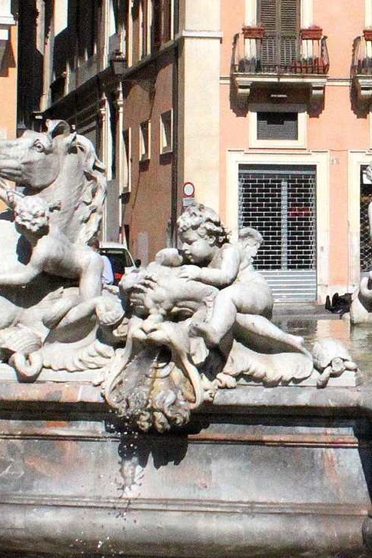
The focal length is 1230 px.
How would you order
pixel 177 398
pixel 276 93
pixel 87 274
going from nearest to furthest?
1. pixel 177 398
2. pixel 87 274
3. pixel 276 93

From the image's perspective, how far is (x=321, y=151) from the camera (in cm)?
2555

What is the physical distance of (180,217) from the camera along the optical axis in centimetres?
456

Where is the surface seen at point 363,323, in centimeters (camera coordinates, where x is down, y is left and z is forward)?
(33, -134, 933)

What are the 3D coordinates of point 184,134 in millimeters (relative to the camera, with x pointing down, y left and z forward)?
(-2952, 41, 25273)

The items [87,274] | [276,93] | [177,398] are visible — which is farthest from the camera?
[276,93]

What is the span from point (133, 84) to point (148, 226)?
170 inches

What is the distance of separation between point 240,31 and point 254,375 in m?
22.0

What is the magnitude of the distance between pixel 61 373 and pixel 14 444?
30 centimetres

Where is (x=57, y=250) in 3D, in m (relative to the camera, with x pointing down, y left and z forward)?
(-0.12, 0.51, 4.91)

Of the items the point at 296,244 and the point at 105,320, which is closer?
the point at 105,320

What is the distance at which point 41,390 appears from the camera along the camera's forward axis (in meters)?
4.18

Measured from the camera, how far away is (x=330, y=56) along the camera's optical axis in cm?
2576

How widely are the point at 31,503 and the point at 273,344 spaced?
1.00 meters

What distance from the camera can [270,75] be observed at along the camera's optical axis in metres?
24.9

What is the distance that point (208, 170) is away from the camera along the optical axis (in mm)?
25170

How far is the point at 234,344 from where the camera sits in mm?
4302

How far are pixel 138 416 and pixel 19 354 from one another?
53 centimetres

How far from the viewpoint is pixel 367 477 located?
13.3 ft

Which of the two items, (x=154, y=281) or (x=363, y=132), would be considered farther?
(x=363, y=132)

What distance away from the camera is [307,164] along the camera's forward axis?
25.5m

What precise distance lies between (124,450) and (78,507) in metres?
0.25

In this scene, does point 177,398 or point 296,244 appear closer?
point 177,398
